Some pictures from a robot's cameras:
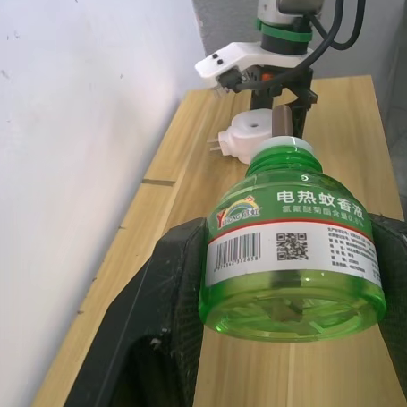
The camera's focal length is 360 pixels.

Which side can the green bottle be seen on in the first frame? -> right
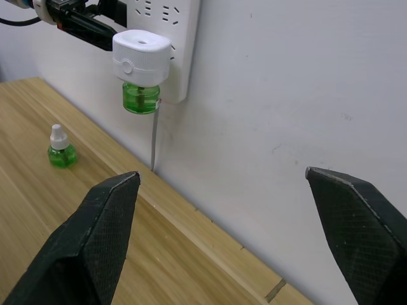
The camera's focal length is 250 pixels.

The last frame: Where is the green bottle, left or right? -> left
